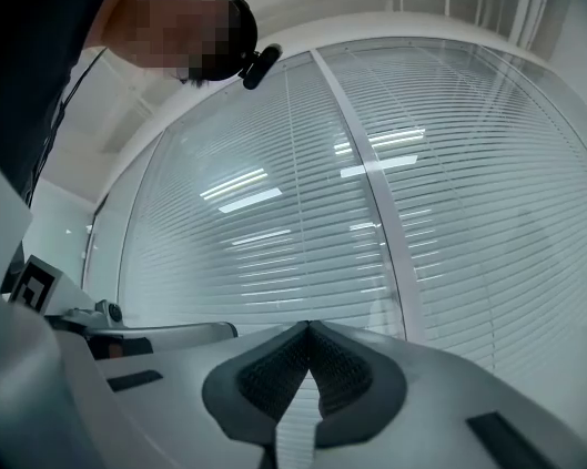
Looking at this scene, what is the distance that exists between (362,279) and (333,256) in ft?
0.209

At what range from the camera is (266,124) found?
476 mm

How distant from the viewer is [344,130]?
1.180 ft

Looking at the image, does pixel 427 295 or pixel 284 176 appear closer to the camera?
pixel 427 295

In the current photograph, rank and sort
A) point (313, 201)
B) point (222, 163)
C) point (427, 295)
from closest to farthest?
1. point (427, 295)
2. point (313, 201)
3. point (222, 163)

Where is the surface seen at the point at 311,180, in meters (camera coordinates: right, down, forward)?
(0.037, -0.118, 0.351)

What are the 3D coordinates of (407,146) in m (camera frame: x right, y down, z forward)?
(0.240, -0.189, 0.287)

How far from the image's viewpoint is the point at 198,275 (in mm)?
393

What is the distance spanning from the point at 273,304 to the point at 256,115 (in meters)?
0.596

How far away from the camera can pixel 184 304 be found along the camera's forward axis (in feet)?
1.265

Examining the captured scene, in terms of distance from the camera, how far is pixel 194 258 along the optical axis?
414mm

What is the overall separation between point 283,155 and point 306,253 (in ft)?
0.849

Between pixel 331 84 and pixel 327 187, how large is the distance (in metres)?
0.413

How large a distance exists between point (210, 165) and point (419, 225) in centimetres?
60.3

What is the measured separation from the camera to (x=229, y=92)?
27.93 inches

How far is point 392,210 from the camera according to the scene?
0.265 m

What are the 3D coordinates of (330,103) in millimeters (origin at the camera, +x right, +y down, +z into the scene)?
(100, -383, 409)

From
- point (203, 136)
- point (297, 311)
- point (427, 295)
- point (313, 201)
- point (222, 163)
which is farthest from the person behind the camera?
point (203, 136)

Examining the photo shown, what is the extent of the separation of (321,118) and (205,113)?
2.237 ft

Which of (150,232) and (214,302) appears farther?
(150,232)

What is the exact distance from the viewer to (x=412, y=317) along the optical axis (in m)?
0.206

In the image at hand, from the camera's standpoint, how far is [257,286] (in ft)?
1.067
